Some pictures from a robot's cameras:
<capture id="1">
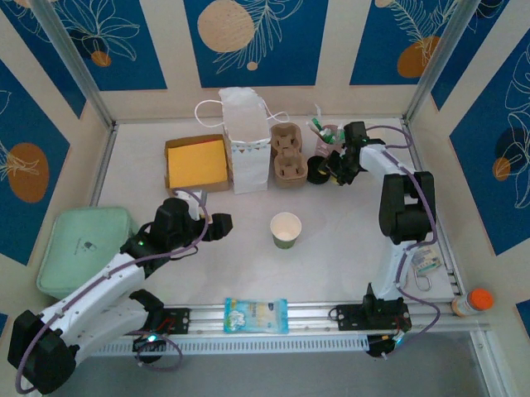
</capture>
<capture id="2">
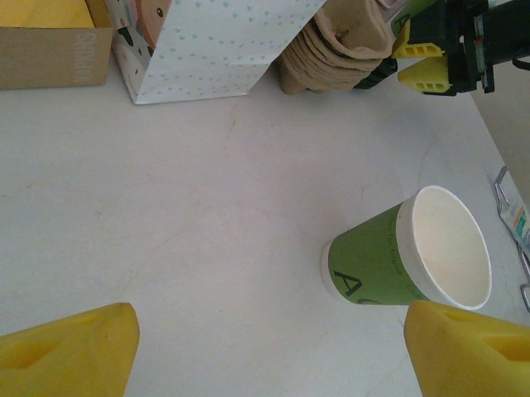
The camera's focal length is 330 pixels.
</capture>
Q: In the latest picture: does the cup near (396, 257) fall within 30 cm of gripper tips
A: yes
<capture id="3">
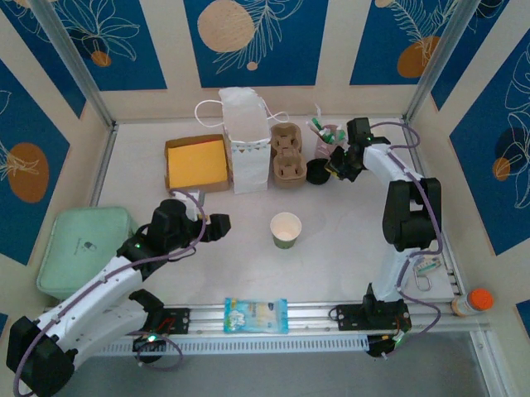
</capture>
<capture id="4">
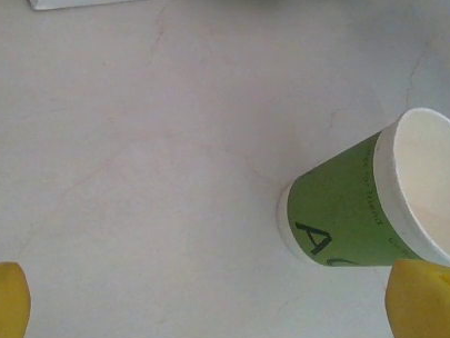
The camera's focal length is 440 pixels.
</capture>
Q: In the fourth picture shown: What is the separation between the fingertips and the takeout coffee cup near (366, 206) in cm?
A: 16.1
